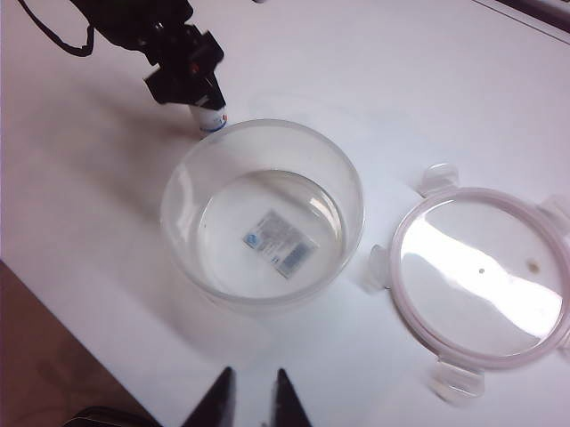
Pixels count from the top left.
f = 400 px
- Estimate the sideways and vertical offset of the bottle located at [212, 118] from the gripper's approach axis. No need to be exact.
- left: 7 cm, down: 4 cm
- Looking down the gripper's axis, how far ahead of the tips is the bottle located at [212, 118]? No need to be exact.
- 31 cm
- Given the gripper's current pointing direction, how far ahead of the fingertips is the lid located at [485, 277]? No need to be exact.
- 21 cm
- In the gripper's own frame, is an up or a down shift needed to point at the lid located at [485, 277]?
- down
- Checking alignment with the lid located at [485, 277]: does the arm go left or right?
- right
